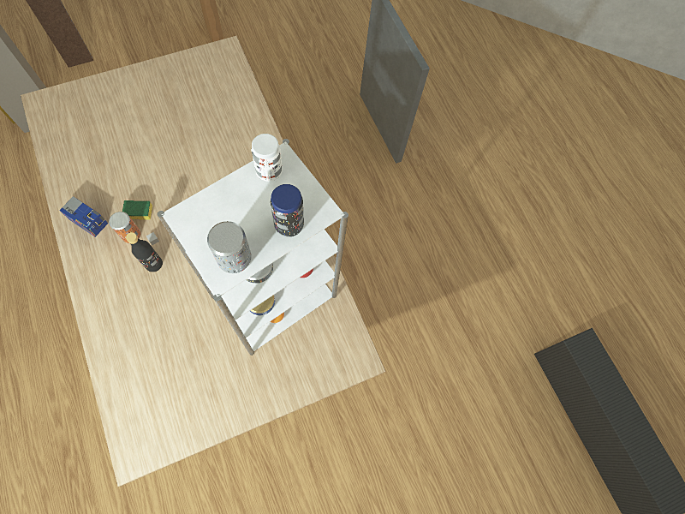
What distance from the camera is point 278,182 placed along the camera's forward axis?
115.4 centimetres

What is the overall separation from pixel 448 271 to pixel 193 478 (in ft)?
5.424

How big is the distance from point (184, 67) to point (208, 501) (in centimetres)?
191.3

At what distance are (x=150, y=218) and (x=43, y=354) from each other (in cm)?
125.7

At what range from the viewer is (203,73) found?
2.029m

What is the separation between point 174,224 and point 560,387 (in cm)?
215.0

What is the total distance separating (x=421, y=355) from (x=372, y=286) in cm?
45.0

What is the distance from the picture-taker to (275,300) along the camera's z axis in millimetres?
1484

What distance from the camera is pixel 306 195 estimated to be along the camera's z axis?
1145mm

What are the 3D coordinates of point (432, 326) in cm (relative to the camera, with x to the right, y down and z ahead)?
(48.0, 37.1, 267.3)

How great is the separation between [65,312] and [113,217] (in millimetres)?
1234

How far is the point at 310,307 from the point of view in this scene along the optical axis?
1698 mm

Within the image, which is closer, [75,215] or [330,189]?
[75,215]

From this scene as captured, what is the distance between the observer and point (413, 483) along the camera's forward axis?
239.2cm

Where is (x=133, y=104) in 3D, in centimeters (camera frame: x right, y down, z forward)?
(-81.3, -59.1, 195.6)

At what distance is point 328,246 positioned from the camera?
1329mm

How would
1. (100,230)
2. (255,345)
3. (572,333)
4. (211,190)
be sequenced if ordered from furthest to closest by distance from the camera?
(572,333) > (100,230) > (255,345) > (211,190)

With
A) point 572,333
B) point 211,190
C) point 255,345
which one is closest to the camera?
point 211,190

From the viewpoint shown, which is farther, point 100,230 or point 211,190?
point 100,230

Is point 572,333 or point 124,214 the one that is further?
point 572,333

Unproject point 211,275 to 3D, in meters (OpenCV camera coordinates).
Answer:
(-0.278, 0.039, 1.065)

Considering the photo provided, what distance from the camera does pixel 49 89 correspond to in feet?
6.434

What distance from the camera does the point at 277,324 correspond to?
5.481 feet
